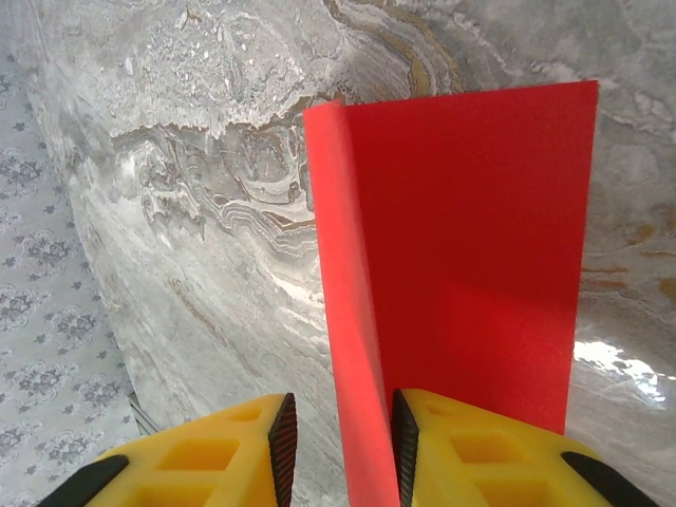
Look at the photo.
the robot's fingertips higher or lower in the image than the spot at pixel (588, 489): higher
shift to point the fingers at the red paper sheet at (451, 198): 1.1 in to the right and 1.6 in up
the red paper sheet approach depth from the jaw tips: 1.2 in
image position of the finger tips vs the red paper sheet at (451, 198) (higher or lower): lower
